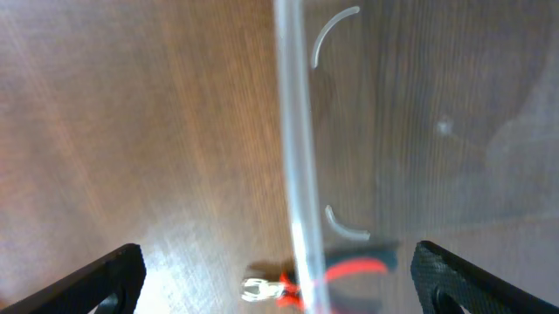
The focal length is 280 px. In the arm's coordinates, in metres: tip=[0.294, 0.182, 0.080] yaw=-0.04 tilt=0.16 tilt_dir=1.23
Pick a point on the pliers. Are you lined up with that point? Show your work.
Pliers: at (369, 261)
Where the gripper would land: (273, 168)
Gap right in the picture ≈ 0.071 m
Gap up in the picture ≈ -0.072 m
Picture right, in the arm's axes = (cos(yaw), sin(yaw)) = (cos(-0.04), sin(-0.04)) = (0.999, -0.040)
Picture up, in the arm's axes = (-sin(yaw), cos(yaw)) = (0.040, 0.999)
Move = gap right * picture right + gap up * picture up = 0.071 * (0.999, -0.040) + (-0.072) * (0.040, 0.999) = (0.068, -0.075) m
Target = tip + move = (0.294, 0.182) + (0.068, -0.075) = (0.362, 0.107) m
Distance to move = sqrt(0.068^2 + (-0.075)^2) = 0.101 m
Lined up (within 0.02 m)? 0.101 >= 0.02, so no
